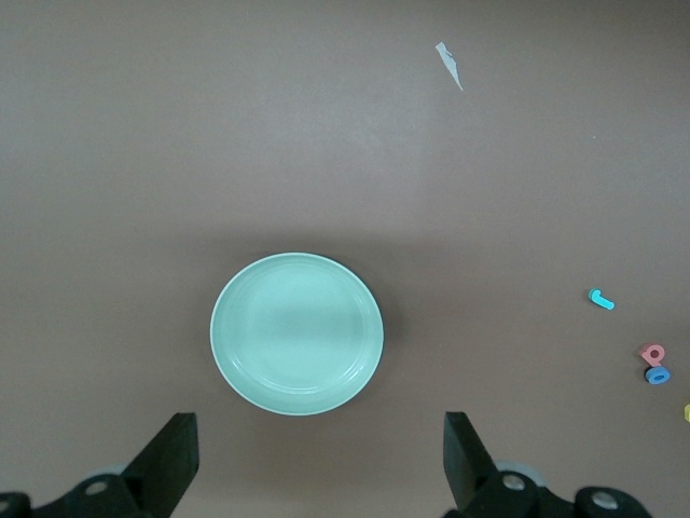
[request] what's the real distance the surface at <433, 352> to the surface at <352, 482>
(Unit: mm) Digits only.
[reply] 210
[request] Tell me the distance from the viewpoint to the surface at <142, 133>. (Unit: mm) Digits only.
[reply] 456
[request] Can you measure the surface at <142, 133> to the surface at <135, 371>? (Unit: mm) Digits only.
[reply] 285
